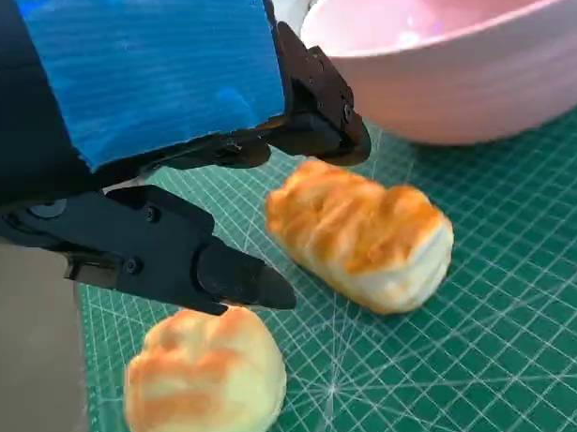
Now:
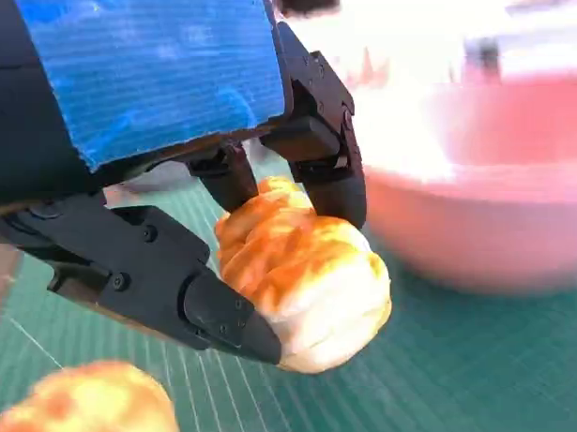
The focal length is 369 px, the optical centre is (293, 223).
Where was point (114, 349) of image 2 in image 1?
hidden
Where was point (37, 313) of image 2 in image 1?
[111, 298]
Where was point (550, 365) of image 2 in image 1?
out of view
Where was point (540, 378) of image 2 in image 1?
out of view
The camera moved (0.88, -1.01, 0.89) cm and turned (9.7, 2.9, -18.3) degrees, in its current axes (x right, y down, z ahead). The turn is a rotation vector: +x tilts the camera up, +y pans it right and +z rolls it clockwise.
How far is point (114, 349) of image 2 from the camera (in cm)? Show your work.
Same point in image 1: hidden, so can't triangulate
Depth by eye ≈ 22.9 cm
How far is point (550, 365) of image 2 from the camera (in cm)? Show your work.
Same point in image 1: out of view, so can't triangulate
Depth by eye ≈ 17.8 cm
